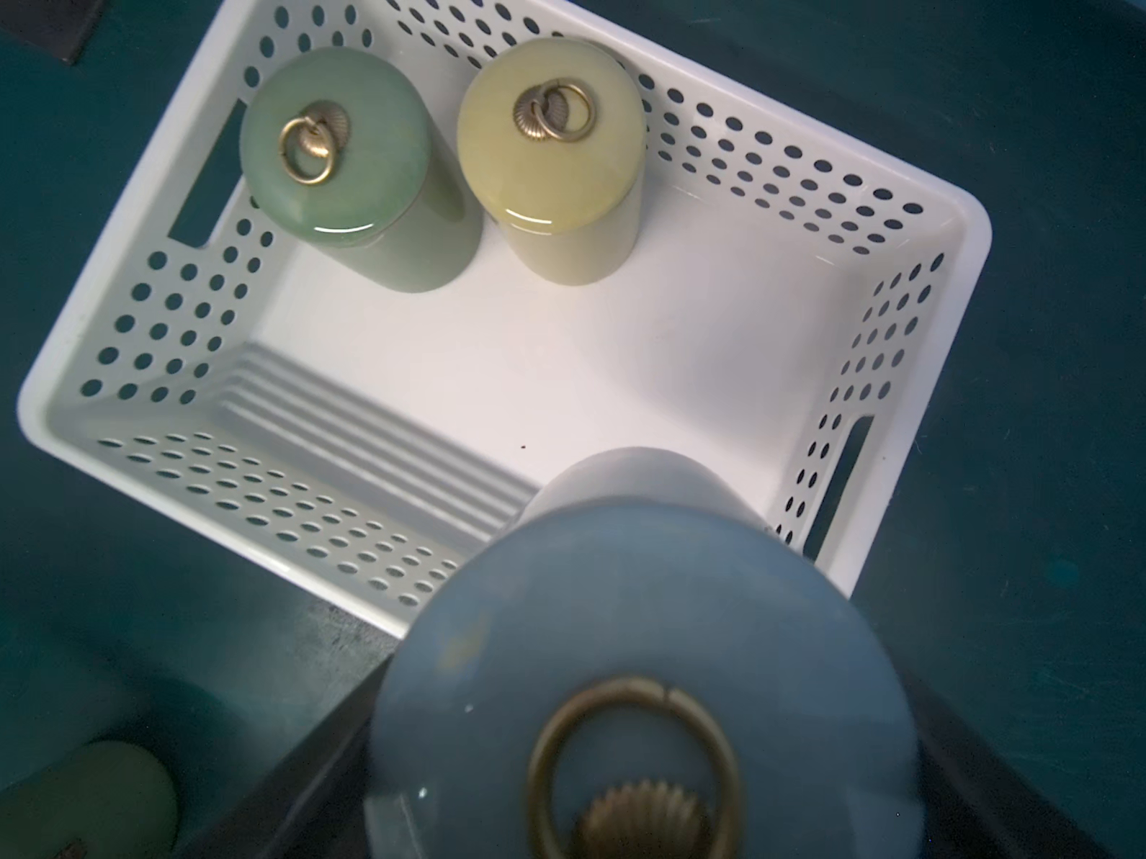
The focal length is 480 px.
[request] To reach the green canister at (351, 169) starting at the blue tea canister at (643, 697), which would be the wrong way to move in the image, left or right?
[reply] right
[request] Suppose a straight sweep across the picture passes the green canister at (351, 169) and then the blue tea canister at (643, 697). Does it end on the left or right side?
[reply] right
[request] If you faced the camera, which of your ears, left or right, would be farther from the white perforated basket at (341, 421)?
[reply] left
